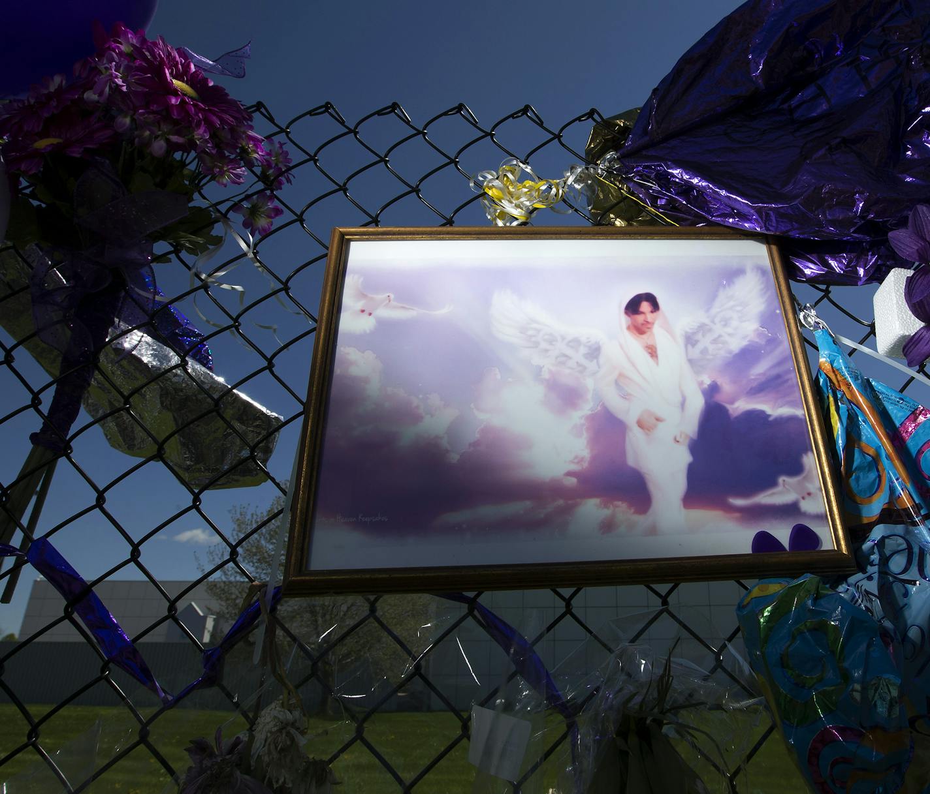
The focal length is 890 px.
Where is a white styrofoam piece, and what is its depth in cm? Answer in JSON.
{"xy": [894, 315], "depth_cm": 81.8}
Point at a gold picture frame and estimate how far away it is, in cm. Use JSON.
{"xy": [517, 570], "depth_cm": 69.9}
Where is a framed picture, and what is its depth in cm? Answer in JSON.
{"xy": [555, 412], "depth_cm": 77.5}
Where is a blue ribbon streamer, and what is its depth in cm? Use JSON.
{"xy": [223, 61], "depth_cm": 94.2}
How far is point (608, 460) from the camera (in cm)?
75.1
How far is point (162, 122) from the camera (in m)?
0.864
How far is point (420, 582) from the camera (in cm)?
69.6
